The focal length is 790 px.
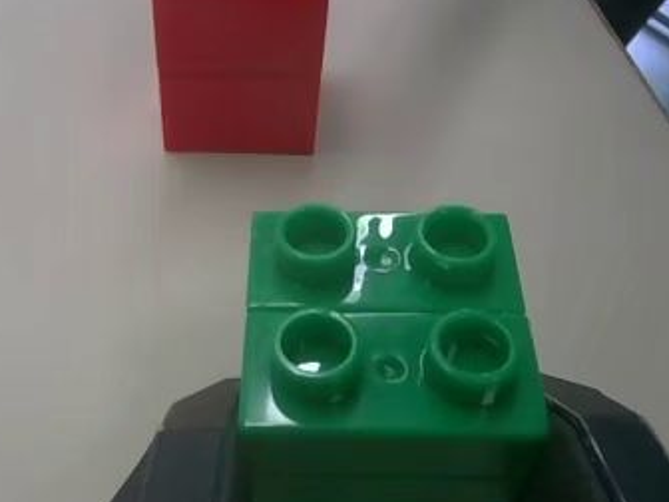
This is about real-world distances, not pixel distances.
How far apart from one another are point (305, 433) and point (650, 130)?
0.477 ft

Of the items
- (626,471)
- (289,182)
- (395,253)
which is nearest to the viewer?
(626,471)

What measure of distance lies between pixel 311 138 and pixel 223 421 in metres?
0.103

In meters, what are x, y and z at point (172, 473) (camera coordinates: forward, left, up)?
(0.070, 0.015, -0.021)

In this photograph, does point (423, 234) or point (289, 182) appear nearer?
point (423, 234)

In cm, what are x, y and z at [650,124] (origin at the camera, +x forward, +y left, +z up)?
(19.5, -7.5, 3.0)

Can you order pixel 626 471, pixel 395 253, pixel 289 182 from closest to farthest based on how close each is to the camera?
pixel 626 471 → pixel 395 253 → pixel 289 182

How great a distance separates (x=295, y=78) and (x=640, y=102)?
0.090 m

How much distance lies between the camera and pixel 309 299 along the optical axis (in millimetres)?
91

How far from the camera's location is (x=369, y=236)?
0.098 metres

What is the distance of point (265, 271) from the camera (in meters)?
0.094

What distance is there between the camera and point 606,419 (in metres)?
0.078

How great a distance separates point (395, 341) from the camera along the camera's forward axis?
0.086 m

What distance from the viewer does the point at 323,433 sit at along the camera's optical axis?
7.9cm

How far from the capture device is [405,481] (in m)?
0.086

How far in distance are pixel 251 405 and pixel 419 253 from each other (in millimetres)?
27

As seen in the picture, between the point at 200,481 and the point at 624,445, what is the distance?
0.131ft

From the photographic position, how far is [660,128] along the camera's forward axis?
0.194 m

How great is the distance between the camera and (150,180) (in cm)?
17.1

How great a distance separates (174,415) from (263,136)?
0.099 m

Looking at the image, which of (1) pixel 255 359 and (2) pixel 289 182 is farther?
(2) pixel 289 182

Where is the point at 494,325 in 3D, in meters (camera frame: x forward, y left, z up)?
(0.084, -0.017, -0.008)

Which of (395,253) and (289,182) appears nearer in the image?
(395,253)
